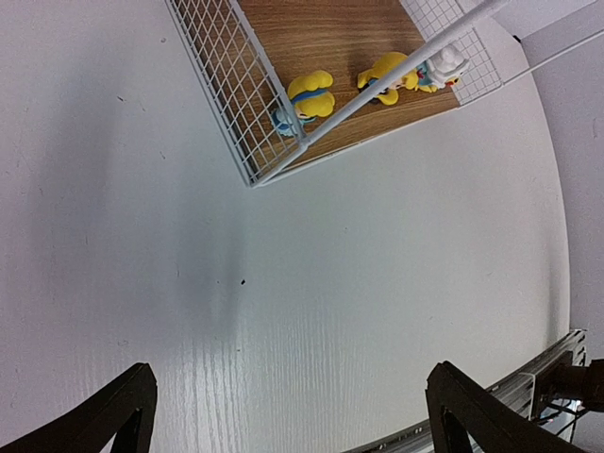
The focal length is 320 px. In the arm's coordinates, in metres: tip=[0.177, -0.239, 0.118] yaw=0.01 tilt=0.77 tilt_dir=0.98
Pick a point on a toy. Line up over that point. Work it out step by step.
Toy: at (313, 101)
Where the gripper would land: (205, 329)
Error right in the picture ≈ 0.046 m
Error up in the picture ≈ 0.142 m
Picture right, in the arm's axes = (cos(yaw), sin(yaw)) = (cos(0.01), sin(0.01)) = (1.000, 0.010)
Picture up, in the arm's axes = (-sin(yaw), cos(yaw)) = (-0.010, 1.000)
Move = error right × picture right + error up × picture up = 0.046 × (1.000, 0.010) + 0.142 × (-0.010, 1.000) = (0.045, 0.142) m
Goal = tip + move = (0.177, -0.239) + (0.045, 0.142) = (0.222, -0.097) m
Distance to move = √(0.045² + 0.142²) = 0.149 m
Lined up before the move (within 0.02 m)? 0.149 ≥ 0.02, so no
